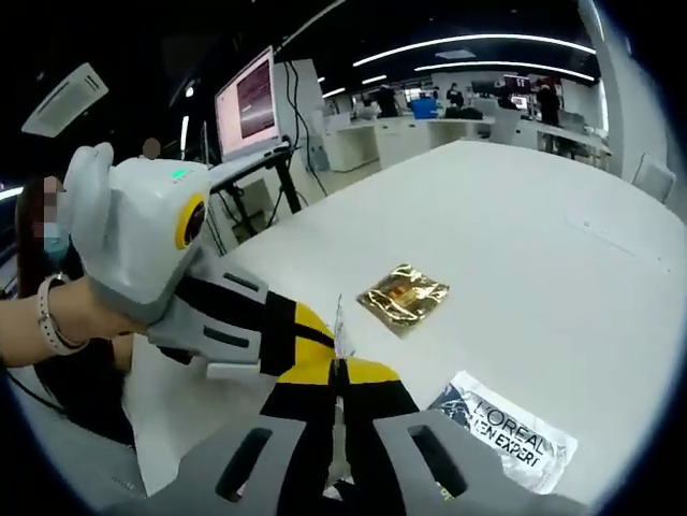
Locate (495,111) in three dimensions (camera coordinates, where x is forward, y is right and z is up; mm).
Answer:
(1927, 1981, 1886)

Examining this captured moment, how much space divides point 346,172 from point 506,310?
3.531m

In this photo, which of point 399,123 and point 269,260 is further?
point 399,123

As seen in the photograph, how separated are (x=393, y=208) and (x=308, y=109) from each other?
163.80 inches

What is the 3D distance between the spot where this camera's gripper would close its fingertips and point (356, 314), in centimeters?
7.0

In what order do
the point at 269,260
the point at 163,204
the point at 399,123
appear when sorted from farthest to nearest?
the point at 399,123 > the point at 269,260 > the point at 163,204

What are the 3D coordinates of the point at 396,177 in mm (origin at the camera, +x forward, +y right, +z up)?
(478, 127, 182)

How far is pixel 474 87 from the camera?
318.2 cm

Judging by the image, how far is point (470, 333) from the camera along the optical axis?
5.79 inches

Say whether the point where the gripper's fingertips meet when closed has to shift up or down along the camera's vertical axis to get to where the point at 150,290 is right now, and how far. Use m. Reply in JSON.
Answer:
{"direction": "up", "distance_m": 0.042}

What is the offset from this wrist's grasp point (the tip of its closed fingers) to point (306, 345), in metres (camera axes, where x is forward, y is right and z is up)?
(0.010, -0.033, 0.000)

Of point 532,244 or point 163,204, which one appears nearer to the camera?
point 163,204

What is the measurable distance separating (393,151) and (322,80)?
10.897 ft

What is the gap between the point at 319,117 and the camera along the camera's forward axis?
3189mm

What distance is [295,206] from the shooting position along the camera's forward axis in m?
0.677

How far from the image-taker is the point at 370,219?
338 millimetres

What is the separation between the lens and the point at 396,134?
2.276 meters

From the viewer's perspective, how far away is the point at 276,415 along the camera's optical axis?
59 millimetres

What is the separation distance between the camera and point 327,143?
3270mm

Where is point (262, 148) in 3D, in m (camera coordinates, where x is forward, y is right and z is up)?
(0.457, -0.178, 0.253)

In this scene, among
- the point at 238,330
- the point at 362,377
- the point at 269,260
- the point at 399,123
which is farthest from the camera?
the point at 399,123

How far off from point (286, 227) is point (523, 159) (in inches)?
26.77

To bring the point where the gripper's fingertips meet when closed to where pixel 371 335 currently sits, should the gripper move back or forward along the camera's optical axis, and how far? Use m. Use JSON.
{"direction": "forward", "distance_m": 0.046}

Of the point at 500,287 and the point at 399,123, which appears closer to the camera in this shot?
the point at 500,287

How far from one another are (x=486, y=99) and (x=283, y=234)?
11.037 ft

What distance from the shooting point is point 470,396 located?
0.108m

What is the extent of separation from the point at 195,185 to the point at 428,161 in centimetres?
60.1
